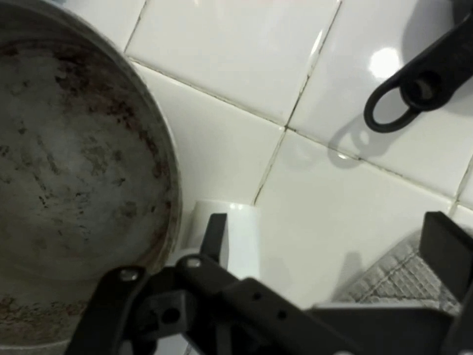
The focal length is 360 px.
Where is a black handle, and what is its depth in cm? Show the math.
Position in the image: (428, 79)
Endpoints: (436, 41), (467, 80)
Apparent size = √((467 - 436)² + (80 - 41)²) = 50 px
Actual size ≈ 2.3 cm
Depth = focal length × actual size / apparent size = 360 × 2.3 / 50 = 16.6 cm
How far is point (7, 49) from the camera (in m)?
0.186
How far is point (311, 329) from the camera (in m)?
0.077
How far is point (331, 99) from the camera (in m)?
0.222
